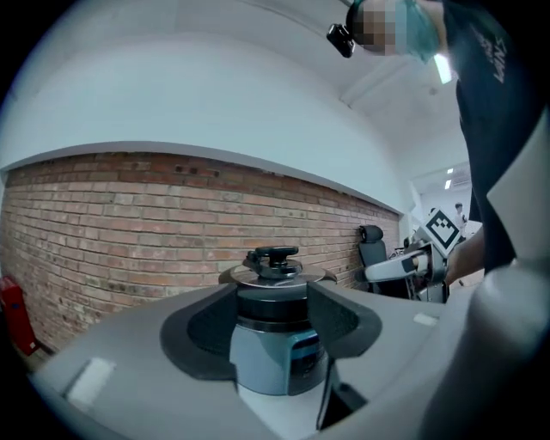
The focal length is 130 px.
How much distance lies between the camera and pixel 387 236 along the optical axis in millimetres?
1537

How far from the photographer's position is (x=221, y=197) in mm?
615

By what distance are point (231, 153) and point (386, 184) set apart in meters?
1.943

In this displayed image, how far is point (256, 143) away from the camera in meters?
0.591

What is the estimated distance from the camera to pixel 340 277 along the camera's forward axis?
3.082 feet

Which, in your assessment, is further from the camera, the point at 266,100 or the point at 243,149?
the point at 266,100

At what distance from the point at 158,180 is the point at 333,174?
1.039 metres

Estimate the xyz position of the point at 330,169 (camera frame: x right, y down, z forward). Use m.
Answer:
(0.389, -0.345, 0.829)

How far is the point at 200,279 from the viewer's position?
0.517 m

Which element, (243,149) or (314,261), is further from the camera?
(314,261)

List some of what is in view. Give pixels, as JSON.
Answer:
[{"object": "cooker", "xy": [274, 344]}]

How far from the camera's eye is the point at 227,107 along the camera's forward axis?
0.539m

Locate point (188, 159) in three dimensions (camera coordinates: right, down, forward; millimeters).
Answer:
(-437, -306, 557)

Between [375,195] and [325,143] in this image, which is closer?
[325,143]

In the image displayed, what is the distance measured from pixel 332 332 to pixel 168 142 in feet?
2.340

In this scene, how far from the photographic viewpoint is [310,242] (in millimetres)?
834

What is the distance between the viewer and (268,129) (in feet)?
2.087

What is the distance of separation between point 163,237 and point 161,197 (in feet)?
0.611
